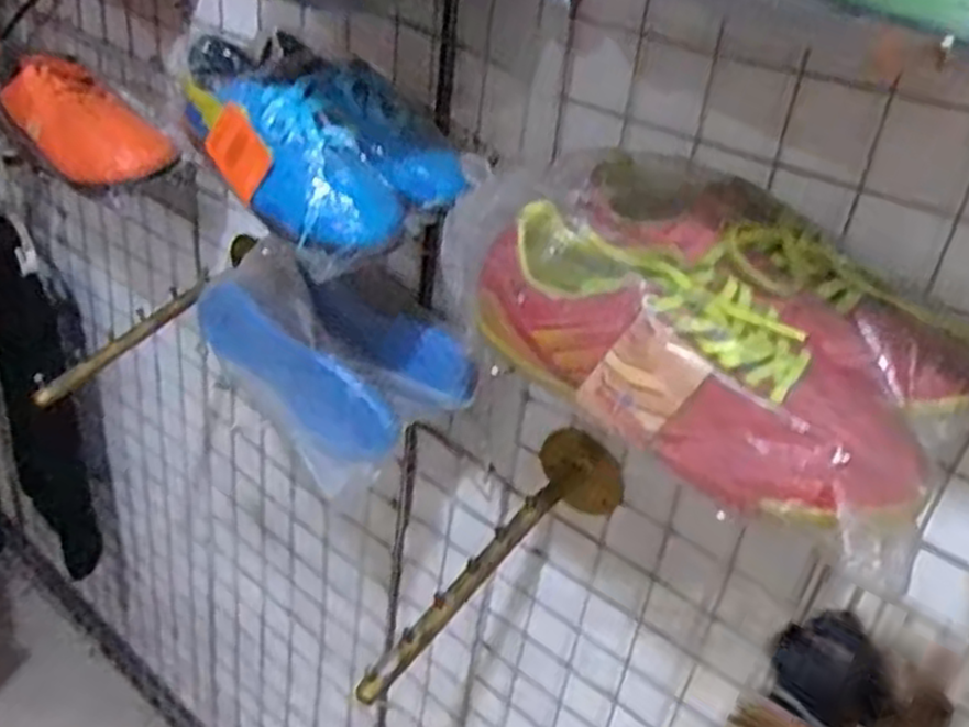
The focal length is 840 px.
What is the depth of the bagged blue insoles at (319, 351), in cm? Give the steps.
Endpoints: (229, 266), (386, 462)
True size ≈ 19.4 cm
Size in the image = √((386 - 229)² + (462 - 266)²) = 251 px
Distance = focal length · true size / size in the image = 840 · 19.4 / 251 = 64.9 cm
